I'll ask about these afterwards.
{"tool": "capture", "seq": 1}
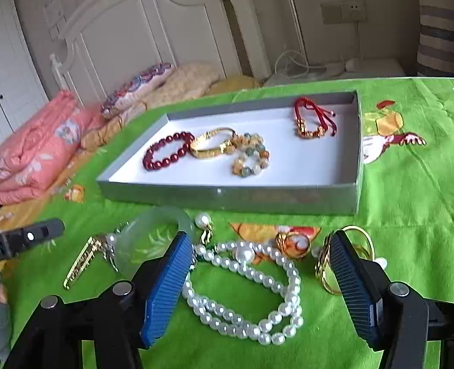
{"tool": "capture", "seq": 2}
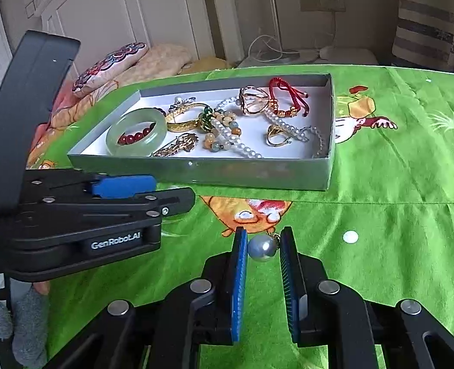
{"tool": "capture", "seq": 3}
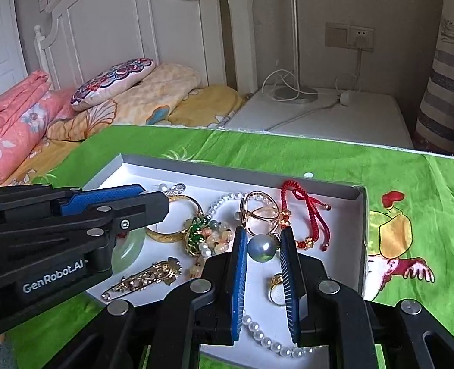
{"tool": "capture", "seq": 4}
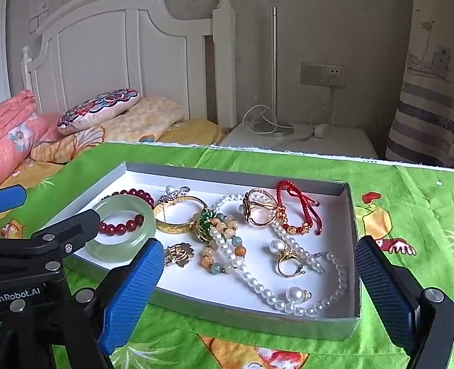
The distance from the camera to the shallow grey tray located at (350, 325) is 13.3 centimetres.
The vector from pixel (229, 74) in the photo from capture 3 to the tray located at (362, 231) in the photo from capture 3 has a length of 94.4 centimetres.
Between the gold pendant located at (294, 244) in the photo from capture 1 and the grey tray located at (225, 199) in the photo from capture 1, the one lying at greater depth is the grey tray.
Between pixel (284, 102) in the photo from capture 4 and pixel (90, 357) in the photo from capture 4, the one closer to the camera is pixel (90, 357) in the photo from capture 4.
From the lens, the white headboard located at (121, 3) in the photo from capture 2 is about 98.3 centimetres away.
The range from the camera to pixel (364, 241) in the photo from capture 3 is 17.2 centimetres.
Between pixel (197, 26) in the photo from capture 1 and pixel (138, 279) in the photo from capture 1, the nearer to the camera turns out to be pixel (138, 279) in the photo from capture 1.
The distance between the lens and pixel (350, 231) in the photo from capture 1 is 17.0 centimetres.
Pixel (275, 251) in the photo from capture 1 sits 17.6 centimetres from the camera.
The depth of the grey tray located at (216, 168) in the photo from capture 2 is 20.8 centimetres.
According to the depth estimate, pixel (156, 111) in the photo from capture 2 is 30.7 centimetres from the camera.
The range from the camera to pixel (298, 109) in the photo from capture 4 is 99.4 centimetres.
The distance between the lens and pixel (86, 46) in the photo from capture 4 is 111.3 centimetres.
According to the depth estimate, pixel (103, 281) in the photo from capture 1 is 21.2 centimetres from the camera.
